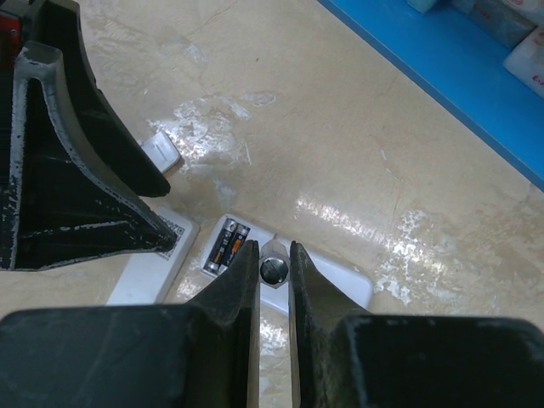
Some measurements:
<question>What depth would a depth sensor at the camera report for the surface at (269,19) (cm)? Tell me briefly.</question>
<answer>About 30.2 cm.</answer>
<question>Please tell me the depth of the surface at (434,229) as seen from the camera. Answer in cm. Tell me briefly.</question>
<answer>Somewhere near 26.8 cm.</answer>
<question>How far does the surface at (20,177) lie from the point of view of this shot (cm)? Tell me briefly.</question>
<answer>Its depth is about 12.3 cm.</answer>
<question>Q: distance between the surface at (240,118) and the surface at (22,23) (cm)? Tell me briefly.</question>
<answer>Straight line: 18.3 cm.</answer>
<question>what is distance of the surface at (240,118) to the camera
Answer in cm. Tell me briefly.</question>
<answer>I'd estimate 29.3 cm.</answer>
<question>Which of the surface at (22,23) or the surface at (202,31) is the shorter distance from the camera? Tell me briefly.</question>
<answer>It's the surface at (22,23).</answer>
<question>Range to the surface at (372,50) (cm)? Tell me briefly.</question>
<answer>About 29.0 cm from the camera.</answer>
